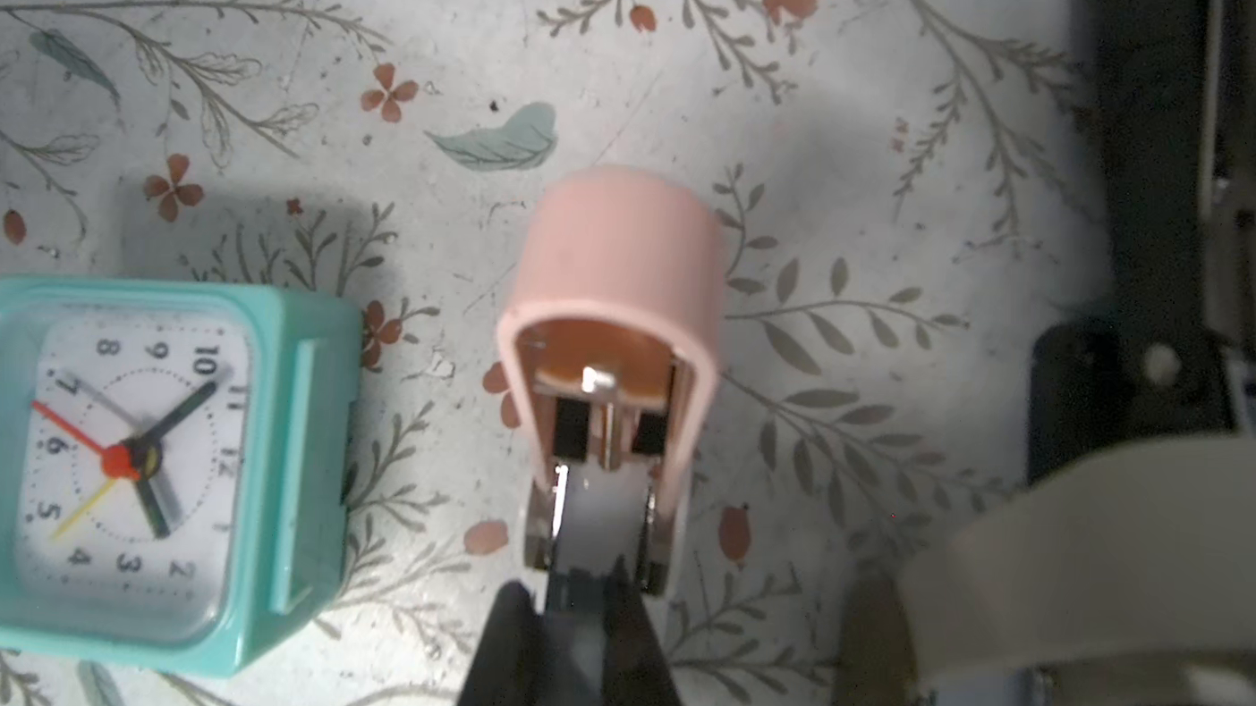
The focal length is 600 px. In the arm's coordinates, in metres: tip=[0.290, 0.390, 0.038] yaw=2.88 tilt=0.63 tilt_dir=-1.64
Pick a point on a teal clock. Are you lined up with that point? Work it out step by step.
Teal clock: pixel (147, 517)
Going straight down, the gripper lands at: (581, 566)
Gap right in the image ≈ -0.073 m
Gap up in the image ≈ 0.013 m
Image right, in the arm's axes = (cos(yaw), sin(yaw)) = (cos(2.88), sin(2.88)) = (-0.966, 0.259)
Image up, in the arm's axes = (-sin(yaw), cos(yaw)) = (-0.259, -0.966)
Move = gap right × image right + gap up × image up = -0.073 × (-0.966, 0.259) + 0.013 × (-0.259, -0.966) = (0.067, -0.031) m
New position = tip + move = (0.290, 0.390) + (0.067, -0.031) = (0.357, 0.359) m
Length of the move = √(0.067² + (-0.031)²) = 0.074 m
Lined up (within 0.02 m)? 0.074 ≥ 0.02, so no
